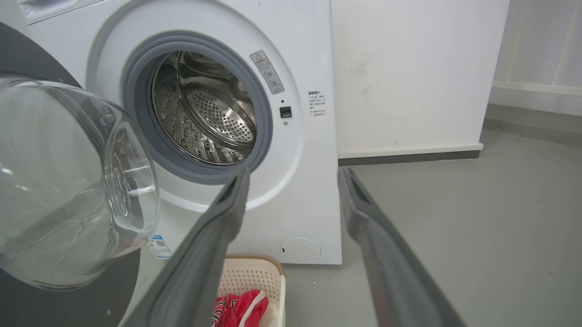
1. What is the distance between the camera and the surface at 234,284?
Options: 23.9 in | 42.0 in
23.9 in
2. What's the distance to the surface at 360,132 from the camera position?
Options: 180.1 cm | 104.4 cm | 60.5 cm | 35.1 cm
104.4 cm
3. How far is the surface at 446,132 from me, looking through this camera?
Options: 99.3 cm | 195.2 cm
99.3 cm
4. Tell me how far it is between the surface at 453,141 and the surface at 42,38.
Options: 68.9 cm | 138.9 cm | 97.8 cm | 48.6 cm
138.9 cm
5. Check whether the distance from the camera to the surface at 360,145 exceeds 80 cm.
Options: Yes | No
Yes
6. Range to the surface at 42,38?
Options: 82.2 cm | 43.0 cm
43.0 cm
